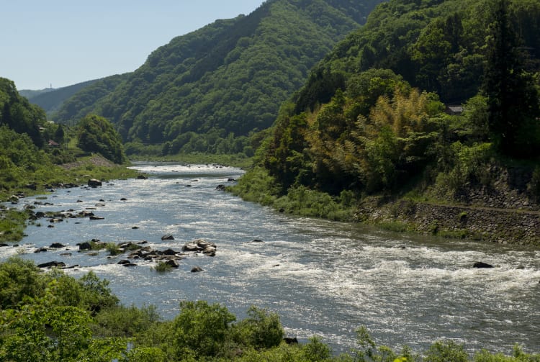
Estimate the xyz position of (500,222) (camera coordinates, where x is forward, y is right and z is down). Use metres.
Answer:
(45.88, 19.96, 3.56)

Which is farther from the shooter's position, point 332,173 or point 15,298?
point 332,173

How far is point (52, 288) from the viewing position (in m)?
14.8

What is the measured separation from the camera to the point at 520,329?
25.4m

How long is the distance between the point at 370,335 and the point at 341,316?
314 centimetres

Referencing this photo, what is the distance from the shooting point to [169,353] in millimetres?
22031

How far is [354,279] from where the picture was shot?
115 feet

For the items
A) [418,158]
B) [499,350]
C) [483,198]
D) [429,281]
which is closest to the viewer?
[499,350]

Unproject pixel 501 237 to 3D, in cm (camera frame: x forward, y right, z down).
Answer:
(4459, 1953, 480)

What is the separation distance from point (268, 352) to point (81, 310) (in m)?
7.99

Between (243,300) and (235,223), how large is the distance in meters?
29.8

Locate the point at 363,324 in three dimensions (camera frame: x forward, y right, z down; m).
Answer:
(26.80, 4.73, 7.26)

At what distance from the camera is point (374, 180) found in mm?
63250

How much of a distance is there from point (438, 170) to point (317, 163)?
70.9ft

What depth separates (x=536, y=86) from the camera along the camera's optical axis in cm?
5216

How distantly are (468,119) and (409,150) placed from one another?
23.4 feet

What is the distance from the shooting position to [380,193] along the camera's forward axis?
2440 inches

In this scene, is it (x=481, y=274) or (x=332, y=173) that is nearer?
(x=481, y=274)

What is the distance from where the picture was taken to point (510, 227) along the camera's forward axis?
4481 cm

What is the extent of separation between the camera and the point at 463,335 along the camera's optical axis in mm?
24828

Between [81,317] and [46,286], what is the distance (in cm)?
1326

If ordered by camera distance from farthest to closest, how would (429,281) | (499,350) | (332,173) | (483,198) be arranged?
(332,173) > (483,198) > (429,281) > (499,350)

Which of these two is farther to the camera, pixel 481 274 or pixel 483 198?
pixel 483 198
